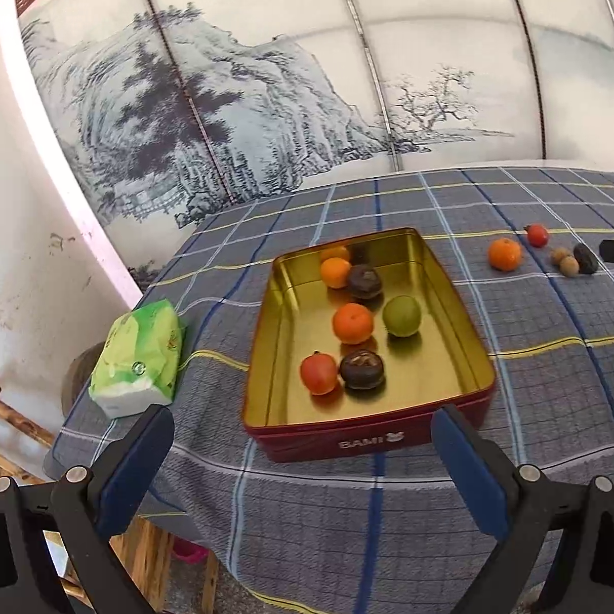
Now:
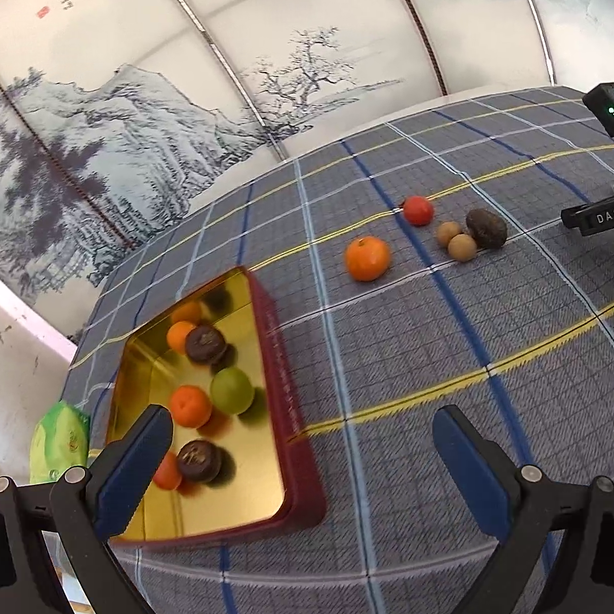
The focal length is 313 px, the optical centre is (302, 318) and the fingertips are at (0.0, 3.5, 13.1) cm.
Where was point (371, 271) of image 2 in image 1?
[509, 263]
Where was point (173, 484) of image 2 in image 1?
[327, 386]
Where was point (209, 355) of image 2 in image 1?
[370, 289]
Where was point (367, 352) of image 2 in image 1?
[507, 315]
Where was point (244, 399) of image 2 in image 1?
[412, 326]
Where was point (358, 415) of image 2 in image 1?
[505, 353]
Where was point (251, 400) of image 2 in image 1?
[417, 328]
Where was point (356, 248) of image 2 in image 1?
[502, 244]
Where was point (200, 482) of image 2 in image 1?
[353, 389]
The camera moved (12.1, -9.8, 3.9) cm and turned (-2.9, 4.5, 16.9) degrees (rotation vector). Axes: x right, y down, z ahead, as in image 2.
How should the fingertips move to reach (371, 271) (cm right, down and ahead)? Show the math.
Match in image 1: (509, 263)
Lens distortion: too large to triangulate
Depth by eye: about 26.2 cm
Right of the camera = (x - centre x) * depth / focal length = (371 - 302) * 26.2 / 313 = 5.8 cm
Down from the camera = (y - centre y) * depth / focal length = (271 - 318) * 26.2 / 313 = -3.9 cm
From the fingertips = (right, down, depth) - fingertips = (5.8, -3.9, 26.2) - (0.0, 3.5, 13.1) = (5.8, -7.4, 13.1) cm
Would the fingertips close on that exact spot? no
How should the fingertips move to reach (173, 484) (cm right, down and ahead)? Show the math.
Match in image 1: (327, 386)
Lens distortion: too large to triangulate
Depth by eye: about 21.1 cm
Right of the camera: about -10.4 cm
Down from the camera: about 13.4 cm
From the fingertips = (right, down, depth) - fingertips = (-10.4, 13.4, 21.1) - (0.0, 3.5, 13.1) = (-10.4, 9.9, 8.0) cm
Would the fingertips close on that exact spot? no
